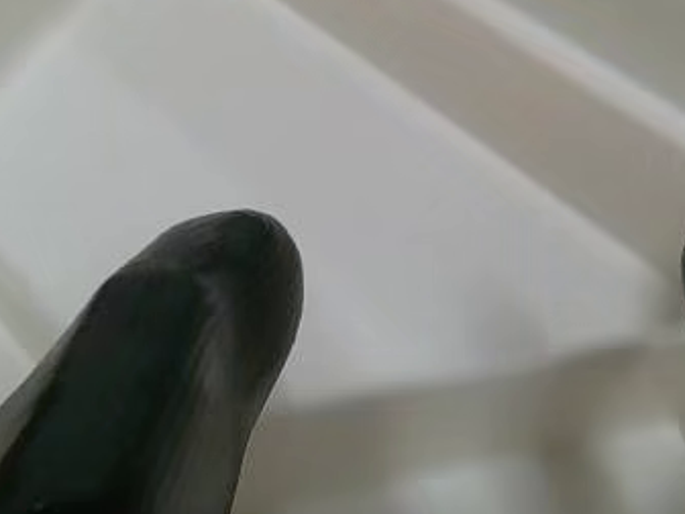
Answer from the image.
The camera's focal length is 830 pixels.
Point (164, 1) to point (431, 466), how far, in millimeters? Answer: Best guess: 141 millimeters.
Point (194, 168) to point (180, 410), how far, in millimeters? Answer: Best guess: 119 millimeters.
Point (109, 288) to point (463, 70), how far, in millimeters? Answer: Best guess: 133 millimeters.
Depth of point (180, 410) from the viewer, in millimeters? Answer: It's 66 millimeters away.
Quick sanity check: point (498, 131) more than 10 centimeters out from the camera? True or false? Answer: True.
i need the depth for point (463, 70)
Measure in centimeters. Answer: Roughly 19.1 centimeters.
